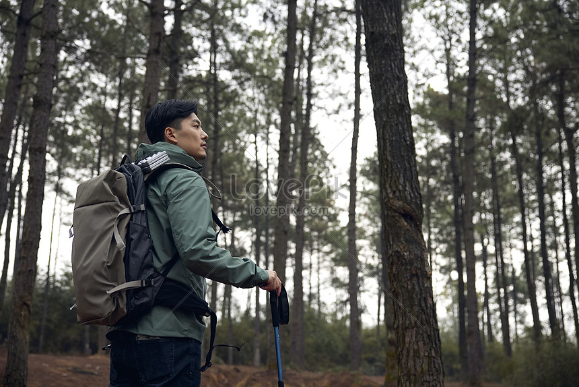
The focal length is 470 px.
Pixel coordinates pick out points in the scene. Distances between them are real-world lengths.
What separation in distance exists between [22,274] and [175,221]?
21.4 feet

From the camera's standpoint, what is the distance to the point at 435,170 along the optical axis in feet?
64.0

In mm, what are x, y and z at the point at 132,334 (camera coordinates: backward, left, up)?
(-1907, 635, -567)

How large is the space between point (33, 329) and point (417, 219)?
21229 millimetres

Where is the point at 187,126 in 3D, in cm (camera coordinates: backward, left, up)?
(-236, 51, 33)

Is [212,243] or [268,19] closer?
[212,243]

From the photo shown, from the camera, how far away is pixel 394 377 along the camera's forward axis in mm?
7980

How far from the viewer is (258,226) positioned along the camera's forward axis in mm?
23453

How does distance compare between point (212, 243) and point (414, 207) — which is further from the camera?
point (414, 207)

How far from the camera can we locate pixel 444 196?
20516 millimetres

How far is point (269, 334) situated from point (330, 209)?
1110 centimetres

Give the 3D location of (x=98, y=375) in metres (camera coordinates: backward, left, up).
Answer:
(-9.45, 3.82, -3.63)

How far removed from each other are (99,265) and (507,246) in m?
32.3

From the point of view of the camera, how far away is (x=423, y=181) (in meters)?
21.6

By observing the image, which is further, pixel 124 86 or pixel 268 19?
pixel 124 86

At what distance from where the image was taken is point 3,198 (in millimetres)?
9062

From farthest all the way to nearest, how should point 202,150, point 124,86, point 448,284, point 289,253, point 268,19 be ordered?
point 448,284, point 289,253, point 124,86, point 268,19, point 202,150

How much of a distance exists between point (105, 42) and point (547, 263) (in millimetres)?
16235

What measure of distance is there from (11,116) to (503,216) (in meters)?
25.0

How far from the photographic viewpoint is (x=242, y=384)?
8.84 meters

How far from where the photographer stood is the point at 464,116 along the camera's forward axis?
16.0 m

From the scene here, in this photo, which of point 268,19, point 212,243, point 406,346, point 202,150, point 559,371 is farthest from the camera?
point 268,19

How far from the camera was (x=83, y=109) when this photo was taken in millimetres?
18688
